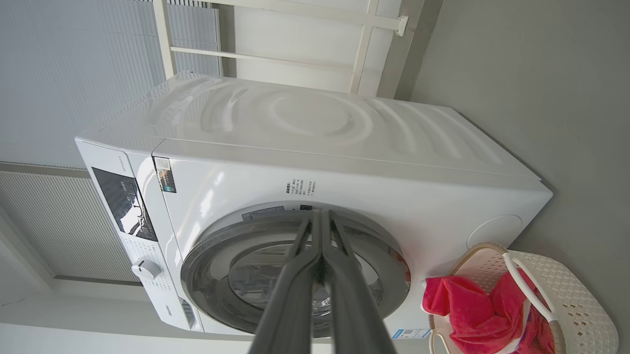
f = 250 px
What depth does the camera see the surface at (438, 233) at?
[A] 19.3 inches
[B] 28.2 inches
A
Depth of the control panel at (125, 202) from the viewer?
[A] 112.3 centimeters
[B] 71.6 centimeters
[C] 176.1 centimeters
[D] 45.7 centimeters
D
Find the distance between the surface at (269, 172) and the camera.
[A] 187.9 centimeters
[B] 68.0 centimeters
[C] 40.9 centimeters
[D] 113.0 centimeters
C
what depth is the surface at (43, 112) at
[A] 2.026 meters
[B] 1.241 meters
B
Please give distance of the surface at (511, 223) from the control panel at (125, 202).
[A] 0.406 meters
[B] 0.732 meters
B
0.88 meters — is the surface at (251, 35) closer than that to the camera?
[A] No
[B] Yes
A
